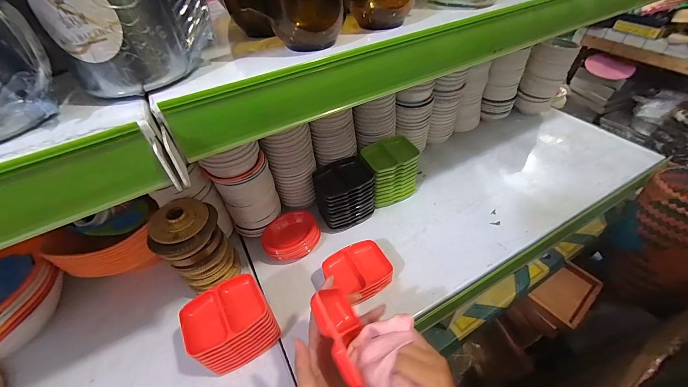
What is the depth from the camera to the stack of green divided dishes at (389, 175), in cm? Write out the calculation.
Opposite edges: (385, 138), (402, 200)
Real span across the line of sight: about 12.9 cm
Apparent span = sqrt((402 - 385)^2 + (200 - 138)^2) = 64 px
Focal length: about 290 px
Distance = focal length * real span / apparent span = 290 * 12.9 / 64 = 58.5 cm
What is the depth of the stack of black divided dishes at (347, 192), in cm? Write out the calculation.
Opposite edges: (344, 158), (343, 229)
Real span across the line of sight: about 13.5 cm
Apparent span = sqrt((344 - 343)^2 + (229 - 158)^2) = 71 px
Distance = focal length * real span / apparent span = 290 * 13.5 / 71 = 55.1 cm
